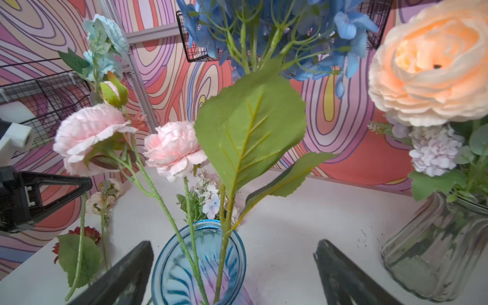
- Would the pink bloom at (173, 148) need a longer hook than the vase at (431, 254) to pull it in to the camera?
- No
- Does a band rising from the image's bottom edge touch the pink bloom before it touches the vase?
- No
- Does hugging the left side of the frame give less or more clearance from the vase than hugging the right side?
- More
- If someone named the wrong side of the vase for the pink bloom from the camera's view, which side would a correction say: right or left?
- Left
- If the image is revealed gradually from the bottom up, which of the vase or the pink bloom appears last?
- The pink bloom
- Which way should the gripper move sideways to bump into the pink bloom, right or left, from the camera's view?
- Left
